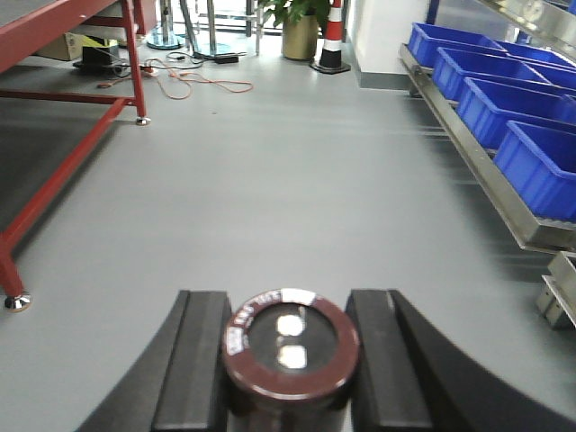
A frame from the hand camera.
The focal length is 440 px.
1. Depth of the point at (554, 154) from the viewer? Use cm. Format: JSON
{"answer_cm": 155.8}
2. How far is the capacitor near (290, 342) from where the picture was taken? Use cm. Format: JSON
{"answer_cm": 10.3}
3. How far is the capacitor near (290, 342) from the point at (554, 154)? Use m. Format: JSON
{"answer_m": 1.734}
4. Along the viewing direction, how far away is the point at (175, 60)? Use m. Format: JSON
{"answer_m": 3.107}
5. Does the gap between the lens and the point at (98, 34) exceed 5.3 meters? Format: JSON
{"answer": false}
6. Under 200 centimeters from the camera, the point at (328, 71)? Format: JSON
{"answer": false}
